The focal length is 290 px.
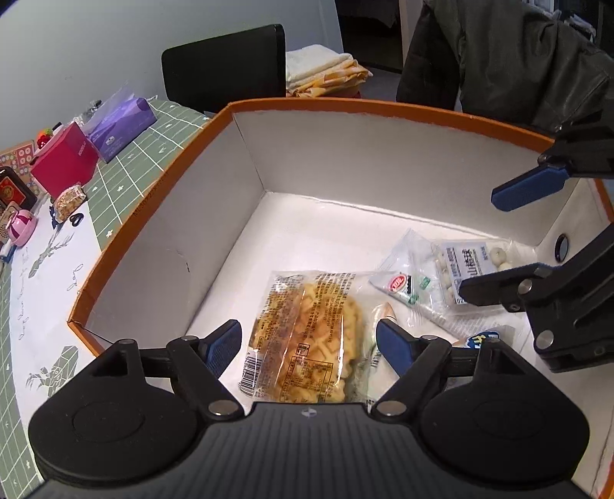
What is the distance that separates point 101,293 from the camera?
148mm

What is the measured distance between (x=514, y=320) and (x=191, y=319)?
273mm

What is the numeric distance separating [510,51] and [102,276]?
0.615 metres

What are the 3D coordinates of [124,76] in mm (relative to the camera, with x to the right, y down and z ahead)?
(-551, -541, 603)

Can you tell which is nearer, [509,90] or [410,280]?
[410,280]

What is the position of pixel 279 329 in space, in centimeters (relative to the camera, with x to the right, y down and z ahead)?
(-1.9, 5.0, 19.1)

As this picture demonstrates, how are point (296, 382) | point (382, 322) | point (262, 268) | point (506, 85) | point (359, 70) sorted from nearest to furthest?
point (382, 322)
point (296, 382)
point (262, 268)
point (506, 85)
point (359, 70)

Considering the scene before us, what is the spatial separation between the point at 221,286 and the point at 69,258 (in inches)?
12.58

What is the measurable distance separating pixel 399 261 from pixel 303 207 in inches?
4.46

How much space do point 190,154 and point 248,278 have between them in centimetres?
12.0

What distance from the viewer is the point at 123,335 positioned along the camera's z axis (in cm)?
16.9

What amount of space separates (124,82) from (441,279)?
0.947 metres

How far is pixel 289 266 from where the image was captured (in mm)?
254

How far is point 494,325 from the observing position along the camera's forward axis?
7.07 inches

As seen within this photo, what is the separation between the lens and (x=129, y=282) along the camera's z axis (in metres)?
0.169

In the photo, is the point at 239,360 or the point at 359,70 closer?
the point at 239,360

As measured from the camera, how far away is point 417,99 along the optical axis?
0.614 meters

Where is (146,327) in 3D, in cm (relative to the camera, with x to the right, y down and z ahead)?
(-12.3, 5.5, 19.0)

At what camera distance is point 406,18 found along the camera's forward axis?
4.777 ft

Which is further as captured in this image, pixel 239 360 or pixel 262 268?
pixel 262 268

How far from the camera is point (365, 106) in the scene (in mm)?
180

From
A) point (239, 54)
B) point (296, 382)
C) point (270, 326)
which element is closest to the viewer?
point (296, 382)

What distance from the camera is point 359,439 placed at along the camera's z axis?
4.9 centimetres
